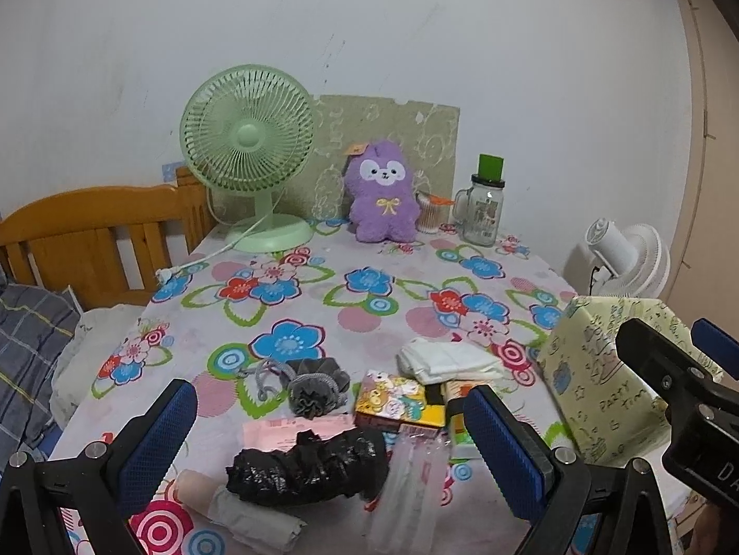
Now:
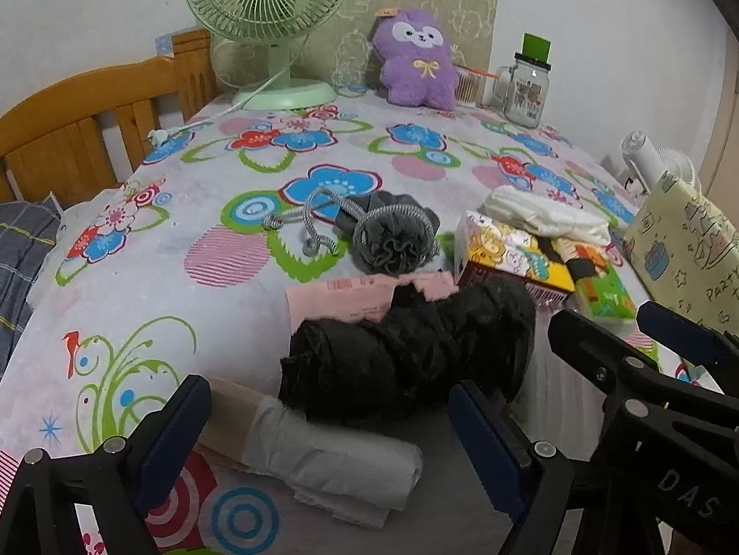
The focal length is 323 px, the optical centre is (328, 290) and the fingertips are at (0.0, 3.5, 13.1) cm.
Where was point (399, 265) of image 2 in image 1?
[310, 413]
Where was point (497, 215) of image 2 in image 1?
[401, 366]
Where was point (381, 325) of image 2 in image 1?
[285, 454]
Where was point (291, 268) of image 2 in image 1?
[248, 408]
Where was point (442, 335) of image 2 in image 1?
[317, 463]
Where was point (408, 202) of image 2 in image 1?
[324, 368]
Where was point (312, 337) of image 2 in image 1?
[242, 458]
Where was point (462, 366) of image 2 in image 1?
[329, 480]
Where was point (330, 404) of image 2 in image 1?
[248, 493]
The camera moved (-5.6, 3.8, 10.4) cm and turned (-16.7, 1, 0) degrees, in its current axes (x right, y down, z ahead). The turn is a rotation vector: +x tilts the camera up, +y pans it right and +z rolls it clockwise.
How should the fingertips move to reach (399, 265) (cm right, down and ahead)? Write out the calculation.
In image 1: (310, 413)
Lens distortion: small
Without the rotation = (310, 413) rotated by (16.7, -1, 0) degrees = (306, 313)
Parallax in x = 306 - 399 = -93 px
Pixels from centre = 306 - 328 = -22 px
Depth = (focal length · move right - pixels from centre · move ahead) / parallax = (323 · (-5.6) - (-22) · 10.4) / (-93) = (-1808.8 - (-228.8)) / (-93) = -1580 / (-93) = 17.0 cm
Right of the camera = (x - centre x) · depth / focal length = (399 - 328) · 17.0 / 323 = 3.7 cm
Down from the camera = (y - centre y) · depth / focal length = (265 - 290) · 17.0 / 323 = -1.3 cm
Offset = (right, down, depth) - fingertips = (3.7, -1.3, 17.0) - (0.0, 3.5, 13.1) = (3.7, -4.8, 3.9) cm
Between the fingers? no
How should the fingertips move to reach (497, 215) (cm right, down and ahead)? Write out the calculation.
In image 1: (401, 366)
Lens distortion: too large to triangulate
Depth by eye ≈ 20.9 cm
Right of the camera ≈ 12.4 cm
Down from the camera ≈ -5.5 cm
Offset = (right, down, depth) - fingertips = (12.4, -5.5, 20.9) - (0.0, 3.5, 13.1) = (12.4, -9.0, 7.8) cm
Between the fingers? no
